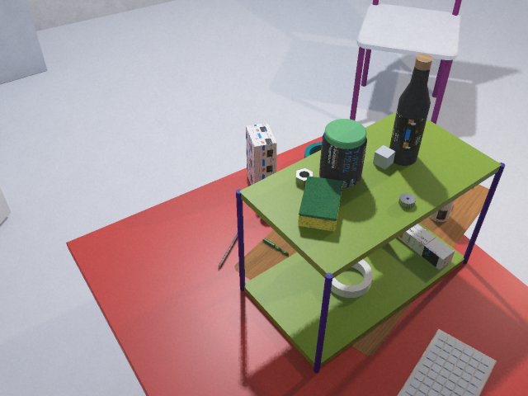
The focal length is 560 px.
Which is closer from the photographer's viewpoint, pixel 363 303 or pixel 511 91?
pixel 363 303

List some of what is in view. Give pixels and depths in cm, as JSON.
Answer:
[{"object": "block", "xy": [384, 157], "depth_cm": 113.7}, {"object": "gear", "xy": [407, 200], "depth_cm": 106.8}]

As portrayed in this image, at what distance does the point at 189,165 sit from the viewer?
2.587 metres

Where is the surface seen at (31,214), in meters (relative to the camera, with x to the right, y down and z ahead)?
(-0.969, 0.067, 2.357)

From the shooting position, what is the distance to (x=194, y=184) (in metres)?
2.494

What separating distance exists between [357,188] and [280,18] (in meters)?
2.782

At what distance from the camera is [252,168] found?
1508 millimetres

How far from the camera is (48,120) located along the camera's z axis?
111.50 inches

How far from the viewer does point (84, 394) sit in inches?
70.06

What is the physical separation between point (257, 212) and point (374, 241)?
22.6 cm

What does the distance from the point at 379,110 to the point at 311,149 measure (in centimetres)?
139.8

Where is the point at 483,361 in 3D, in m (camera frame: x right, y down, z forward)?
(0.453, 0.339, 1.168)

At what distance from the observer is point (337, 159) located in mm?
1058

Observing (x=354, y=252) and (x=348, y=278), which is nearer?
(x=354, y=252)

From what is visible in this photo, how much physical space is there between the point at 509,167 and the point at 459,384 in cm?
170.8

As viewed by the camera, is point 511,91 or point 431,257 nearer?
point 431,257

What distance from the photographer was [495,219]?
2346mm

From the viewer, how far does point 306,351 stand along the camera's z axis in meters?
1.184
